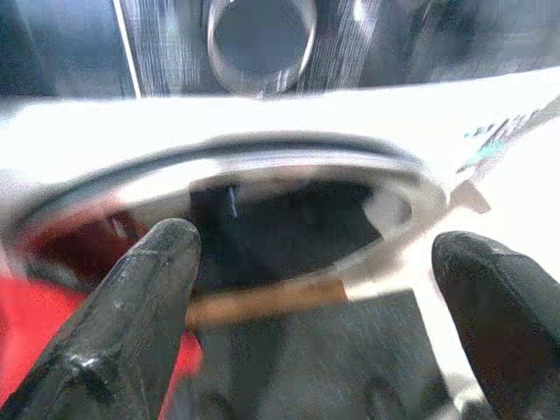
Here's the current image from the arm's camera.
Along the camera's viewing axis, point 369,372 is 71.3 cm out.
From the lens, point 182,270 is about 8.4 cm away.
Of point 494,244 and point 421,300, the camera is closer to point 494,244.
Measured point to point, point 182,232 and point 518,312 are 7.5 cm apart.
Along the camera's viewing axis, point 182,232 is 9.2 cm out.
